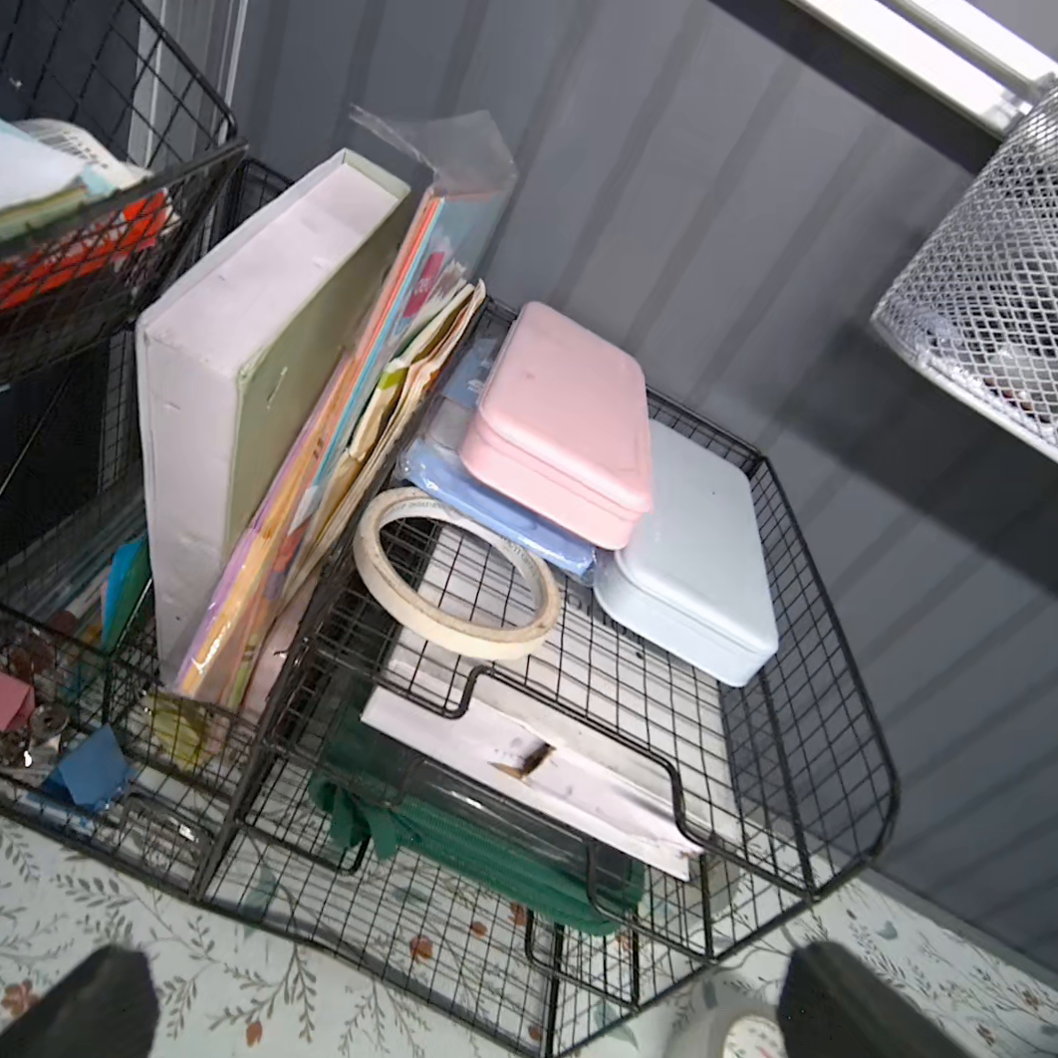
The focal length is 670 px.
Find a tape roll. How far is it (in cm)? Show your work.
Pixel: (482, 641)
Endpoints: (358, 529), (548, 634)
Span in the image = √((548 - 358)² + (634 - 529)²) = 217 px
Real span ≈ 8.7 cm
Depth = focal length · real span / span in the image = 670 · 8.7 / 217 = 26.9 cm
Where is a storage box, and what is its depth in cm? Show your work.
Pixel: (555, 445)
Endpoints: (488, 380), (650, 469)
Span in the image = √((650 - 488)² + (469 - 380)²) = 185 px
Real span ≈ 8.2 cm
Depth = focal length · real span / span in the image = 670 · 8.2 / 185 = 29.7 cm
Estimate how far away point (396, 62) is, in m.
0.396
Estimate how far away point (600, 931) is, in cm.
33.9
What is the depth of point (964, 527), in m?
0.456
